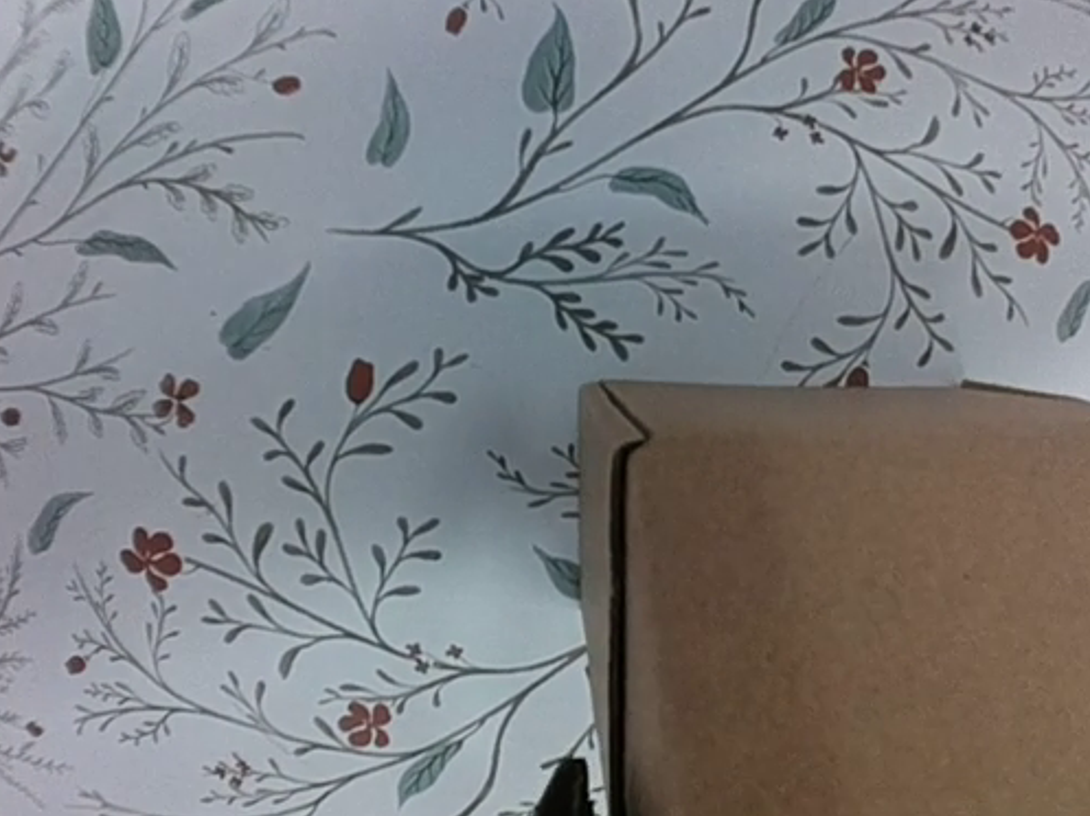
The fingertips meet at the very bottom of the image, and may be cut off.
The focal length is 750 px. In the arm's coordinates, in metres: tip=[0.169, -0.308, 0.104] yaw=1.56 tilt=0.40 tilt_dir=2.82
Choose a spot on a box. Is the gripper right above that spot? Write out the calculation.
Box: at (937, 648)
Spot straight below the gripper: (584, 592)
Offset right in the image ~ 0.029 m
Offset up in the image ~ 0.028 m (measured in the arm's xy plane; from this camera angle, the point appears below the landing spot)
Image right, in the arm's axes = (cos(yaw), sin(yaw)) = (cos(1.56), sin(1.56)) = (0.011, 1.000)
Image up, in the arm's axes = (-sin(yaw), cos(yaw)) = (-1.000, 0.011)
Move = offset right * image right + offset up * image up = 0.029 * (0.011, 1.000) + 0.028 * (-1.000, 0.011) = (-0.028, 0.029) m
Target = tip + move = (0.169, -0.308) + (-0.028, 0.029) = (0.141, -0.279) m
Length of the move = sqrt((-0.028)**2 + 0.029**2) = 0.040 m
Lined up (within 0.02 m)? 0.040 >= 0.02, so no
